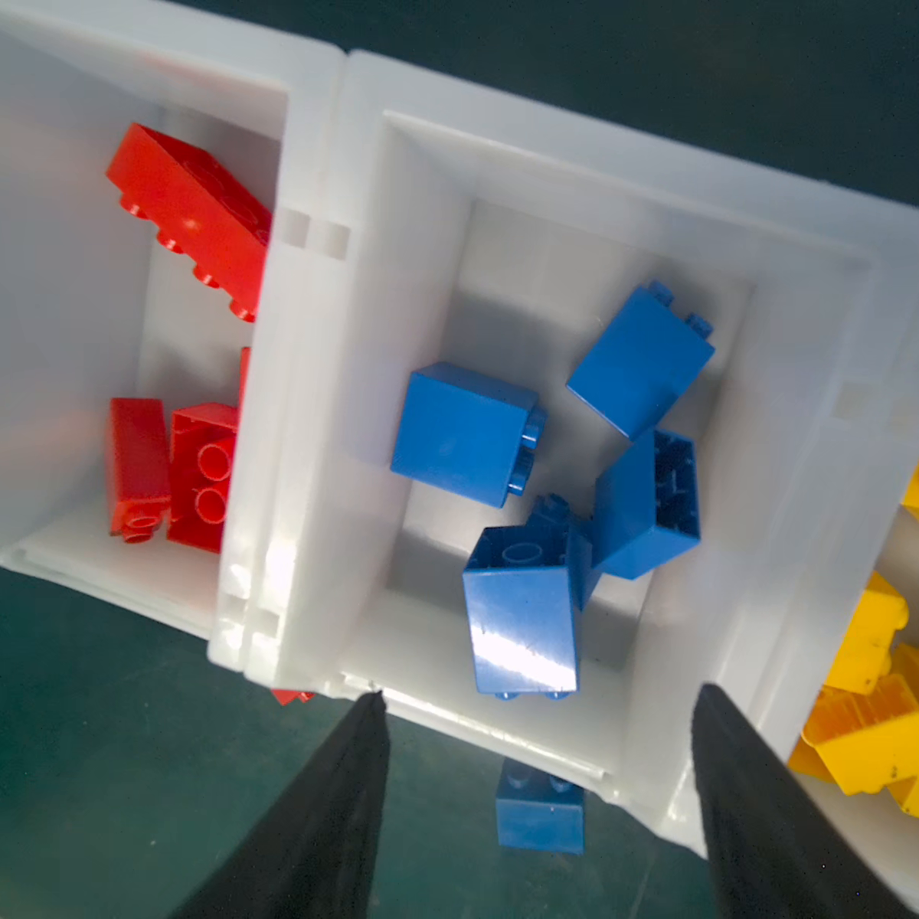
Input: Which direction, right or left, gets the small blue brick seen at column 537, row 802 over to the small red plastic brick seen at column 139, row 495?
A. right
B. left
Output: B
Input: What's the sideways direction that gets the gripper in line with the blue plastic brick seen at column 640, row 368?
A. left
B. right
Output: B
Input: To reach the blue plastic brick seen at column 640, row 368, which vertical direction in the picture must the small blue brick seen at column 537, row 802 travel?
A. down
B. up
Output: B
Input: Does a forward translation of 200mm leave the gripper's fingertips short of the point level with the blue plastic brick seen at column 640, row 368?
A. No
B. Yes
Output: A
